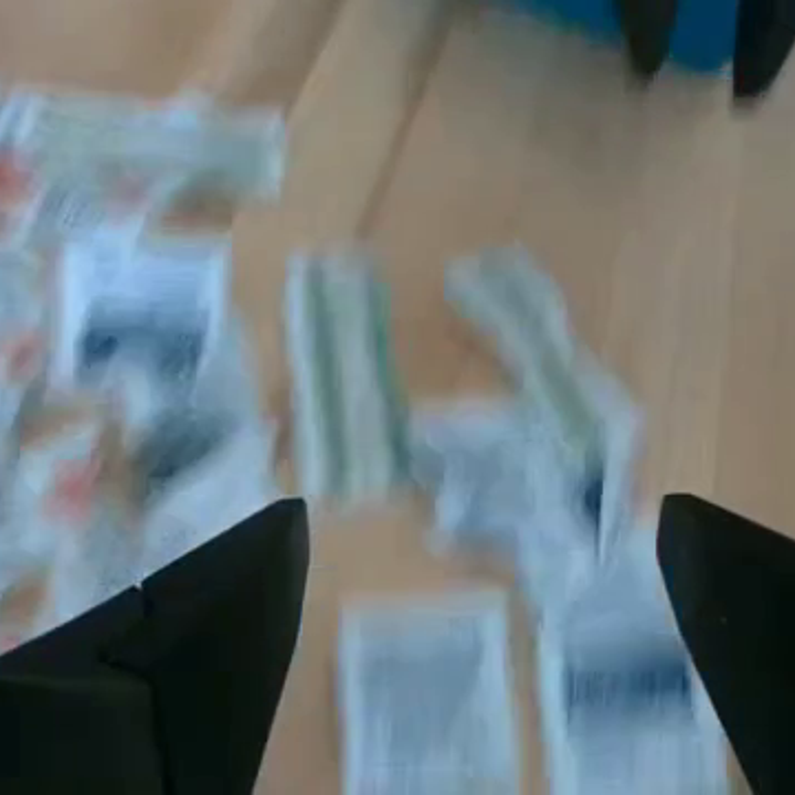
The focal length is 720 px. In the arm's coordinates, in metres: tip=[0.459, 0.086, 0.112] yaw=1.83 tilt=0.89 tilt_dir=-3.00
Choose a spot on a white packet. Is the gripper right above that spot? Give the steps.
White packet: pixel (425, 672)
Where the gripper would land: (394, 654)
Offset right in the picture ≈ 0.009 m
Offset up in the picture ≈ -0.005 m
Picture right, in the arm's axes = (cos(yaw), sin(yaw)) = (cos(1.83), sin(1.83)) = (-0.256, 0.967)
Picture up, in the arm's axes = (-sin(yaw), cos(yaw)) = (-0.967, -0.256)
Move = offset right * picture right + offset up * picture up = 0.009 * (-0.256, 0.967) + (-0.005) * (-0.967, -0.256) = (0.003, 0.010) m
Target = tip + move = (0.459, 0.086) + (0.003, 0.010) = (0.462, 0.096) m
Length of the move = sqrt(0.003^2 + 0.010^2) = 0.010 m
Lined up (within 0.02 m)? 0.010 < 0.02, so yes
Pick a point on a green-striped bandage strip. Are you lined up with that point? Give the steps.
Green-striped bandage strip: pixel (352, 438)
Where the gripper would land: (394, 654)
Offset right in the picture ≈ -0.015 m
Offset up in the picture ≈ 0.064 m
Picture right, in the arm's axes = (cos(yaw), sin(yaw)) = (cos(1.83), sin(1.83)) = (-0.256, 0.967)
Picture up, in the arm's axes = (-sin(yaw), cos(yaw)) = (-0.967, -0.256)
Move = offset right * picture right + offset up * picture up = -0.015 * (-0.256, 0.967) + 0.064 * (-0.967, -0.256) = (-0.058, -0.031) m
Target = tip + move = (0.459, 0.086) + (-0.058, -0.031) = (0.401, 0.055) m
Length of the move = sqrt((-0.058)^2 + (-0.031)^2) = 0.066 m
Lined up (within 0.02 m)? 0.066 >= 0.02, so no
